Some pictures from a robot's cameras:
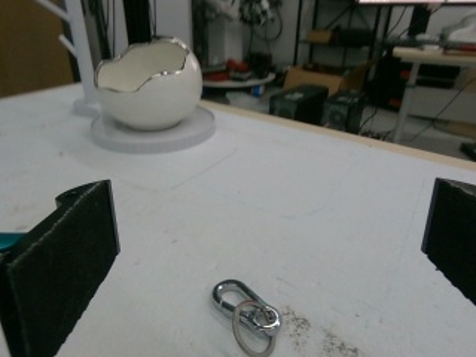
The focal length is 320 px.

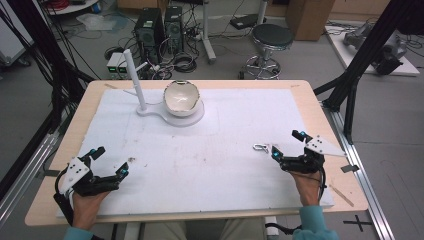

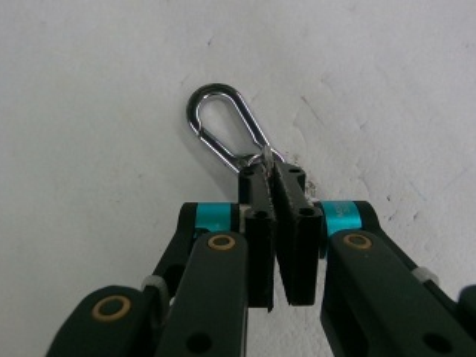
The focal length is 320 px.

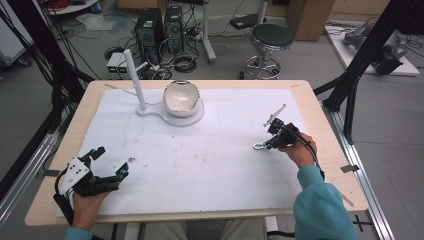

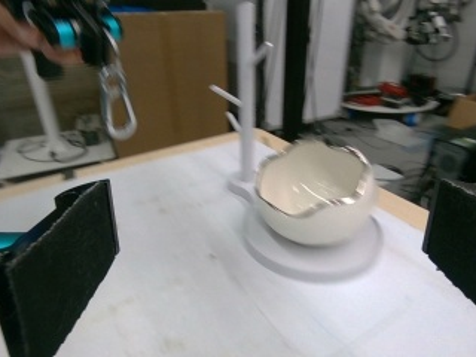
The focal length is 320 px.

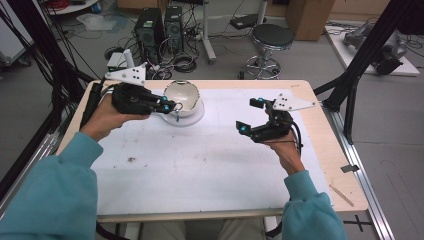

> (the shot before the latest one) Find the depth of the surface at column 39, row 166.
about 81.2 inches
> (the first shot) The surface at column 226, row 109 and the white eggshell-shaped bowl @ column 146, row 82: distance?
about 10.0 inches
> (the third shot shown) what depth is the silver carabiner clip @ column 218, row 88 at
about 5.0 inches
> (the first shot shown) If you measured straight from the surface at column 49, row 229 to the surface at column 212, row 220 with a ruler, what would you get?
about 8.3 inches
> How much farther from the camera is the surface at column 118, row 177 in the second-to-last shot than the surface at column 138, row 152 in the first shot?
7.2 inches
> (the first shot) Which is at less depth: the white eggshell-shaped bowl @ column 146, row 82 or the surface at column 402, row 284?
the surface at column 402, row 284
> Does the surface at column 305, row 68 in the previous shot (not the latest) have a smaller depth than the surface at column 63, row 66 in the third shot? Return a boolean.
false
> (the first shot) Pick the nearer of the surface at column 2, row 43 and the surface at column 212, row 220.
the surface at column 212, row 220
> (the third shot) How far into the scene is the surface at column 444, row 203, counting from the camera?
about 5.2 inches
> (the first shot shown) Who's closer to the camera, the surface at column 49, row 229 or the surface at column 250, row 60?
the surface at column 49, row 229
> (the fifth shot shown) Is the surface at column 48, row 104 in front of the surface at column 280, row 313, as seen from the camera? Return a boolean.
false
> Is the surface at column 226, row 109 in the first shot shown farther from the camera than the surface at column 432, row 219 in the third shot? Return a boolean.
true
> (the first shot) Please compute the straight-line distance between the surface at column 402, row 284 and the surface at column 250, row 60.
about 134.6 inches
